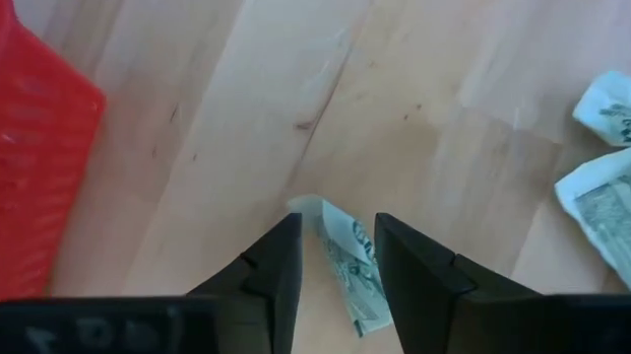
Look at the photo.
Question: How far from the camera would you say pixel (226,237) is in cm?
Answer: About 12.5 cm.

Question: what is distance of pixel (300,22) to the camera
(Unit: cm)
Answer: Roughly 12.6 cm.

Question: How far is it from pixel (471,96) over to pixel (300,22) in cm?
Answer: Around 7.1 cm, point to point.

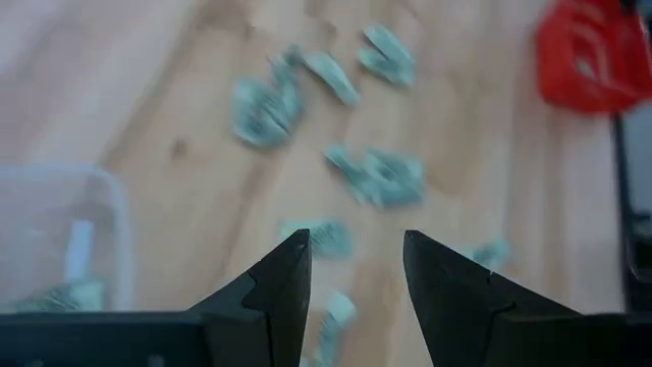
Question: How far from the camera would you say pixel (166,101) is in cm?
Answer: About 28.6 cm.

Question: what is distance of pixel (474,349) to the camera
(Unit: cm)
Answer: Roughly 6.5 cm.

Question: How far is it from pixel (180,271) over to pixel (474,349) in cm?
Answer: Around 22.6 cm, point to point.

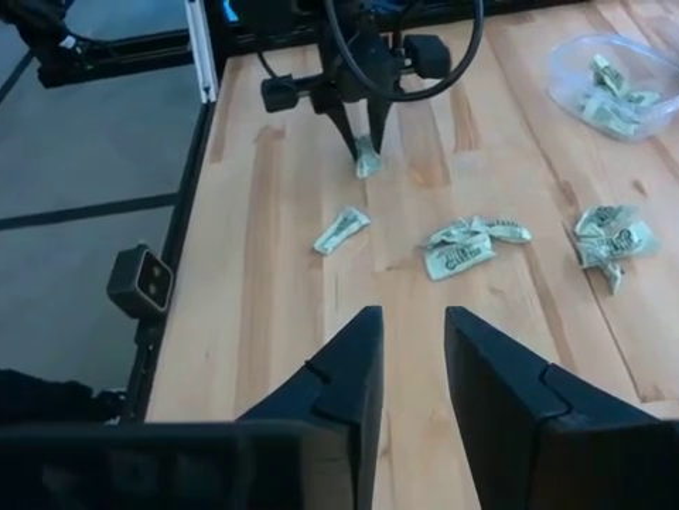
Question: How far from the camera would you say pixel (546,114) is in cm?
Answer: About 49.7 cm.

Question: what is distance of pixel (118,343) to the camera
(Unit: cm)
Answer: Roughly 145.1 cm.

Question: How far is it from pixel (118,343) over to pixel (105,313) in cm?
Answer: Around 14.0 cm, point to point.

